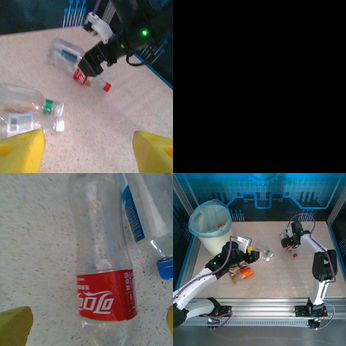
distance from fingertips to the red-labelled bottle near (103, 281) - 0.045 meters.
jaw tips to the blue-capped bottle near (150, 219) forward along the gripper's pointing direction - 0.081 meters.
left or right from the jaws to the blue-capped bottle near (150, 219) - Right.
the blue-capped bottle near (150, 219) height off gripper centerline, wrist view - Up 0.046 meters.
